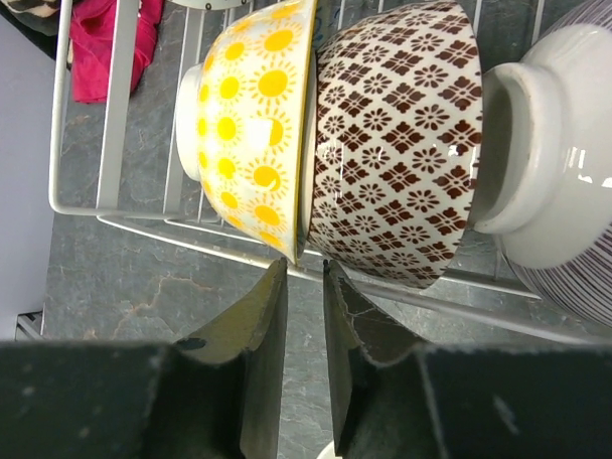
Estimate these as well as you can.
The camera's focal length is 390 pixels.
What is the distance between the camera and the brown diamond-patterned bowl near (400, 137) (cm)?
10.8
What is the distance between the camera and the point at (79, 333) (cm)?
50.9
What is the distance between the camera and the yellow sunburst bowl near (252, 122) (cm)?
12.6
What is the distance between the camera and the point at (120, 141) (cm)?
26.8
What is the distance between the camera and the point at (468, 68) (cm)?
10.0
